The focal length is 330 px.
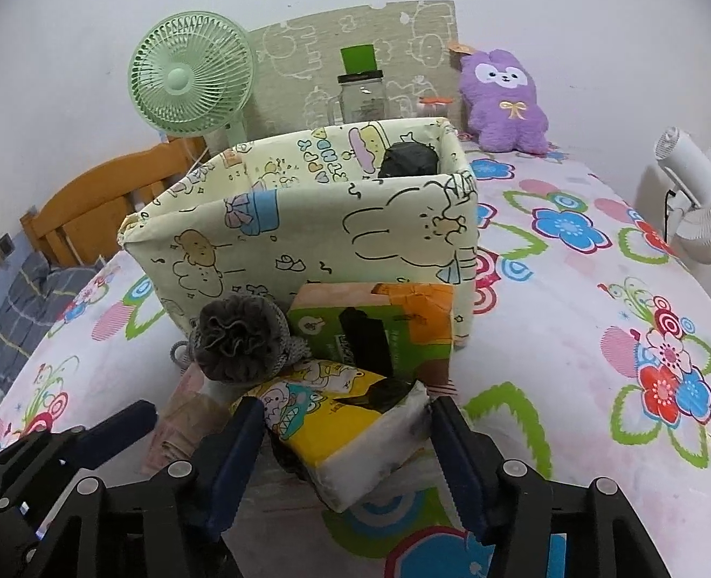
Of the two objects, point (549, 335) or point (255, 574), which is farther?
point (549, 335)

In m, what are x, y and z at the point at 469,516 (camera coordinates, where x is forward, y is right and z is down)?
(0.067, 0.030, 0.058)

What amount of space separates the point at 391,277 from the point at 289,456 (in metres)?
0.090

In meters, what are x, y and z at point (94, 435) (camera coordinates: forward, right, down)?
(0.108, -0.123, 0.066)

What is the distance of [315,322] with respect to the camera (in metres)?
0.144

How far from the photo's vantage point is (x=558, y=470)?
0.365 ft

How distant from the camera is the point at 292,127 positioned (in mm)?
628

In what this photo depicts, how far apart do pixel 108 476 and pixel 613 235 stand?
44.6 cm

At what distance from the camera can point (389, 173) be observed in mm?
228

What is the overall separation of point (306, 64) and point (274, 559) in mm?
712

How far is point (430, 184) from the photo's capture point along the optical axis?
12.3 centimetres

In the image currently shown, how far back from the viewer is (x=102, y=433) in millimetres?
112

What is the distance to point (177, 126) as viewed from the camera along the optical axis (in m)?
0.427

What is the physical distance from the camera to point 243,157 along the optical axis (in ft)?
0.904

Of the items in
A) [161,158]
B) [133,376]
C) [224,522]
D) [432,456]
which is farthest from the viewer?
[161,158]

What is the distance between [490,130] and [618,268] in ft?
1.087

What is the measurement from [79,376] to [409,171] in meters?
0.320

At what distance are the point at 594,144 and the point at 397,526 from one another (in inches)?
30.32

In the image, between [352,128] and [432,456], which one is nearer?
[432,456]

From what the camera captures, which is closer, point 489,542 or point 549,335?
point 489,542

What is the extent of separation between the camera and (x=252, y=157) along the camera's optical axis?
0.900 ft

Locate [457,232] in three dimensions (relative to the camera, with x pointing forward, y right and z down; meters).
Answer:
(0.132, 0.042, -0.024)

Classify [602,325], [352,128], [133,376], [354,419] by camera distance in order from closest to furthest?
[354,419]
[602,325]
[133,376]
[352,128]
